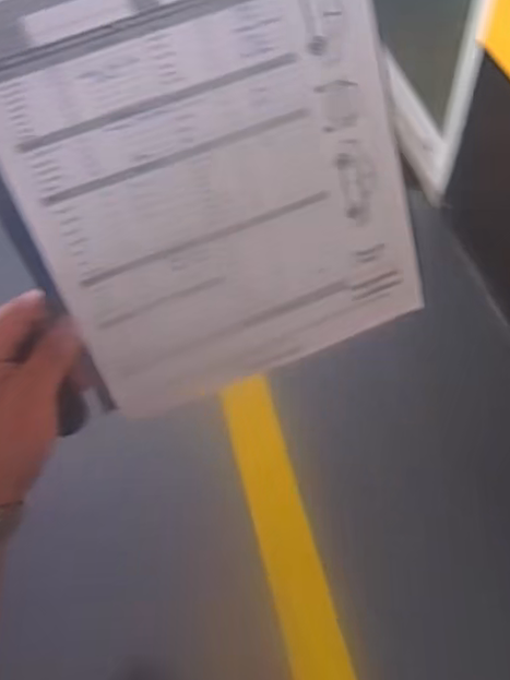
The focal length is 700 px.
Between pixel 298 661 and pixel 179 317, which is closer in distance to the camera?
pixel 179 317

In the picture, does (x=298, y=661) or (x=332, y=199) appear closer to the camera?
(x=332, y=199)

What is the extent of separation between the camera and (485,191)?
5.310 feet

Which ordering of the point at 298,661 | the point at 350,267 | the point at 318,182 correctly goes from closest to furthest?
the point at 318,182 → the point at 350,267 → the point at 298,661

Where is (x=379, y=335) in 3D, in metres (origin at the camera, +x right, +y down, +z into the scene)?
(0.351, -0.029, 2.041)

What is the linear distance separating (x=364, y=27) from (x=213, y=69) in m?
0.085

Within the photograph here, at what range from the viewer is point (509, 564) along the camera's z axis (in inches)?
70.56

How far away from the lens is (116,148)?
0.358 meters

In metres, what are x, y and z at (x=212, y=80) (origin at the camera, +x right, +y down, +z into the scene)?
(-0.022, -0.136, 0.345)

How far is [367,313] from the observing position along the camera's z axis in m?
0.479

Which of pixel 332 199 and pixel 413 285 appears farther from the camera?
pixel 413 285

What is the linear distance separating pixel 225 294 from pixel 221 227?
1.90 inches

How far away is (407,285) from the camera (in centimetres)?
46.8

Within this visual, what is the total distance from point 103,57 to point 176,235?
0.115 meters

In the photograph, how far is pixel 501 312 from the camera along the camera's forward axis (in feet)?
5.744

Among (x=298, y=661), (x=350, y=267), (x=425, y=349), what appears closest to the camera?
(x=350, y=267)

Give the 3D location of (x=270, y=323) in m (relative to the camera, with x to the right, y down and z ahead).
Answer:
(0.010, -0.014, 0.465)

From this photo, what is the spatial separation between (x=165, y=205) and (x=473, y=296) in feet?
5.246

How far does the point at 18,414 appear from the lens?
1.340ft

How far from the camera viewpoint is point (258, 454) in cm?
156.6

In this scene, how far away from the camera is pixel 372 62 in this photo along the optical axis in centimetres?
36.2

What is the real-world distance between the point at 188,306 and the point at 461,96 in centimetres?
139.2

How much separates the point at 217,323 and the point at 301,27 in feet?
0.636
